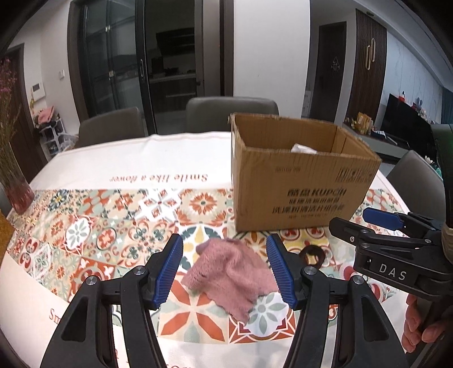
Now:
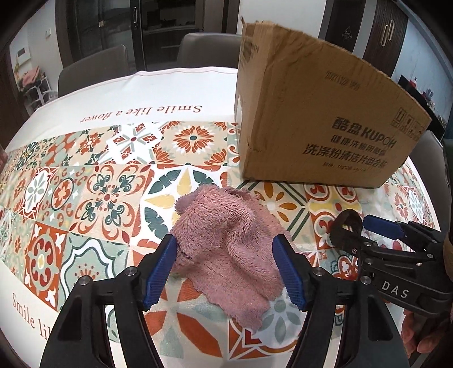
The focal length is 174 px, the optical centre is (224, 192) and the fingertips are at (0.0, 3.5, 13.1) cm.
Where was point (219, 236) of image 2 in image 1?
[221, 265]
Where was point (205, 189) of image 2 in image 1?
[212, 240]
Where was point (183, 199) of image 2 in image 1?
[199, 246]
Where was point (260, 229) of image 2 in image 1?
[245, 261]
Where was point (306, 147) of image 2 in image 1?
[273, 209]
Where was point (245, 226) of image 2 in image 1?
[235, 258]
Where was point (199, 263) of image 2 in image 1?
[210, 281]
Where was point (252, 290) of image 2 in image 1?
[242, 297]
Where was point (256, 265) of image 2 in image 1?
[243, 281]
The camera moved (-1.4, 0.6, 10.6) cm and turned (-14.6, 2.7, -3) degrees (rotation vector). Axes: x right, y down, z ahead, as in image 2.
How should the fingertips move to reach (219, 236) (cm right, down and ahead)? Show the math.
Same point in image 1: (221, 265)
Lens distortion: too large to triangulate
Estimated depth ≈ 11.7 cm
Right of the camera = (x - centre x) * depth / focal length = (219 - 224) * 11.7 / 174 = -0.3 cm
Down from the camera = (y - centre y) * depth / focal length = (236 - 192) * 11.7 / 174 = 3.0 cm
From the fingertips = (right, down, depth) - fingertips = (-0.3, 3.0, 11.7) - (0.0, 3.5, 13.1) = (-0.3, -0.5, -1.4) cm
Between the fingers? yes
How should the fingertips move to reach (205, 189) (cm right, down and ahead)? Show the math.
Same point in image 1: (212, 240)
Lens distortion: small
Without the rotation = (212, 240) rotated by (14.6, -2.7, 3) degrees = (203, 194)
Disparity in y = 194 - 189 = 5 px, too small to triangulate
Estimated depth ≈ 12.1 cm
Right of the camera = (x - centre x) * depth / focal length = (205 - 224) * 12.1 / 174 = -1.3 cm
Down from the camera = (y - centre y) * depth / focal length = (189 - 192) * 12.1 / 174 = -0.2 cm
From the fingertips = (right, down, depth) - fingertips = (-1.3, -0.2, 12.1) - (0.0, 3.5, 13.1) = (-1.3, -3.7, -1.0) cm
Between the fingers? no
